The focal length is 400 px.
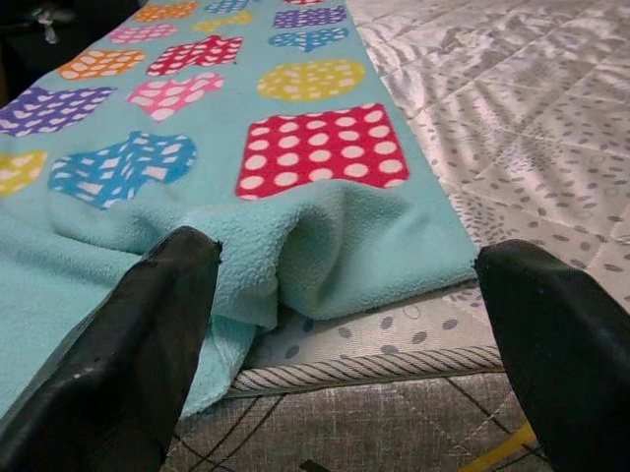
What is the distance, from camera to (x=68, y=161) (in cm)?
37.7

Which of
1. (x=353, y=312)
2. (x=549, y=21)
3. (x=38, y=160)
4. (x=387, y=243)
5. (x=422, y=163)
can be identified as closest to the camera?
(x=353, y=312)

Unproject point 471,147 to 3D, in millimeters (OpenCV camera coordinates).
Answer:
(131, -70, 330)

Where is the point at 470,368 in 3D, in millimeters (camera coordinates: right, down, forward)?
(70, 61, 179)

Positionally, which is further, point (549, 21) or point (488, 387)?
point (549, 21)

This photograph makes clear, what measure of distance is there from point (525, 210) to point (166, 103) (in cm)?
40.2

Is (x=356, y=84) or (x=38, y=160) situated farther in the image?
(x=356, y=84)

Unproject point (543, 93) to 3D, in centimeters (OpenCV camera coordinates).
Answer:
(22.8, -13.7, 39.2)

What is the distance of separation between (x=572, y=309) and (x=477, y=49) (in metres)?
0.537

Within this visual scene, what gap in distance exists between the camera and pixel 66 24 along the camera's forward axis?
99.1 cm

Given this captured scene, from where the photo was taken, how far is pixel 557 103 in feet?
1.220

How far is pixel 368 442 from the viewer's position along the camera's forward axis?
0.600 feet

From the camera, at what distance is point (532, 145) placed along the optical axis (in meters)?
0.323

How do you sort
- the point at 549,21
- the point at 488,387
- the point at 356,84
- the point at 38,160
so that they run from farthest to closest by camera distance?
the point at 549,21
the point at 356,84
the point at 38,160
the point at 488,387

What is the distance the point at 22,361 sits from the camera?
0.634ft

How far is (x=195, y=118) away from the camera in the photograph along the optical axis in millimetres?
427

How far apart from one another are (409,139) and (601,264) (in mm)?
179

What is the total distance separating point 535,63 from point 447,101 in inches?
5.63

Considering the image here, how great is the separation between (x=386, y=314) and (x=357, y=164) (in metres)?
0.153

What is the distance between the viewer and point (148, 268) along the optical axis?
0.072 m

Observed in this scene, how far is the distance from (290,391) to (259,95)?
36.1cm

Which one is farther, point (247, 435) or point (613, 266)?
point (613, 266)

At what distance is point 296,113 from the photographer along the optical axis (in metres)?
0.410
